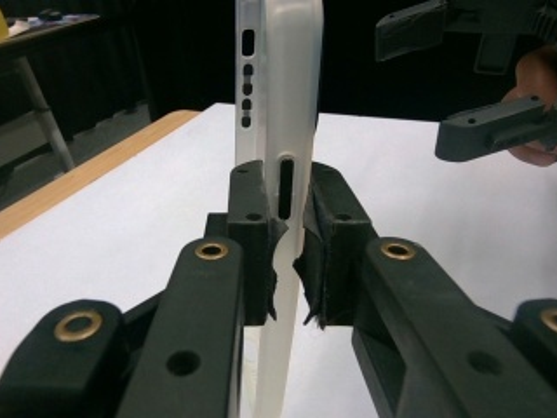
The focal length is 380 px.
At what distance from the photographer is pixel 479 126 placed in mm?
162

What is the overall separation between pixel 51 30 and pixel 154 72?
38.1 centimetres

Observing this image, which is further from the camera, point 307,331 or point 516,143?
point 307,331

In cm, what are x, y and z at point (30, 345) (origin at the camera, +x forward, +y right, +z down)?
(5.1, -3.5, 2.0)

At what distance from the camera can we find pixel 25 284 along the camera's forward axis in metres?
0.316

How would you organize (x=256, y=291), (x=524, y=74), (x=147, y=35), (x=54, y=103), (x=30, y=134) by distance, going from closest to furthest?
(x=256, y=291) < (x=524, y=74) < (x=147, y=35) < (x=30, y=134) < (x=54, y=103)

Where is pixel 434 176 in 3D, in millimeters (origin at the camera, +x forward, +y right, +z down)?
(407, 163, -34)

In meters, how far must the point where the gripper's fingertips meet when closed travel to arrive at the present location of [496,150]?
0.115

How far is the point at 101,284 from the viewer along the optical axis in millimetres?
310

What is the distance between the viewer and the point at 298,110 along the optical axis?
85 millimetres

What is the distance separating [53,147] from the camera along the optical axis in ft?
5.339

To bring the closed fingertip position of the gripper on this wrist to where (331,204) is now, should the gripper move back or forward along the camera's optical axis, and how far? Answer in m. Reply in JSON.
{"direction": "back", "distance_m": 0.024}

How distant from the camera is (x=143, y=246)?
34.8 cm

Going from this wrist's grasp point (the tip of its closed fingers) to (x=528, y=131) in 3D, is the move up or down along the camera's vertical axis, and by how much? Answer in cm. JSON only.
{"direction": "up", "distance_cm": 3.9}

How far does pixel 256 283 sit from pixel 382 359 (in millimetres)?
30

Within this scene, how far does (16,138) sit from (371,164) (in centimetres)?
167.3

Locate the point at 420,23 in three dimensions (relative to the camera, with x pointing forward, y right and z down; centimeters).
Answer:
(22.1, 8.1, -10.7)

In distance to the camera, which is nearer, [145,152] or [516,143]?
[516,143]

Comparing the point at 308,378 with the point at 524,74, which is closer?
the point at 524,74

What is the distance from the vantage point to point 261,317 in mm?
86

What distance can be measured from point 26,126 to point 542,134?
1.871 m

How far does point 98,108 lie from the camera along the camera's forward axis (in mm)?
2271

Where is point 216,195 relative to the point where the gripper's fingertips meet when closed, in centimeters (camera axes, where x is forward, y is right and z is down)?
(29.8, -7.1, -2.1)

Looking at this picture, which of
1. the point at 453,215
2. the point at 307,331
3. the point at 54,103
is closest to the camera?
the point at 307,331

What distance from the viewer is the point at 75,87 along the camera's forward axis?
2.114 metres

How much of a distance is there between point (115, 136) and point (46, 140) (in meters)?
0.548

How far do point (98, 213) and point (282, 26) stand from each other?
38.2 cm
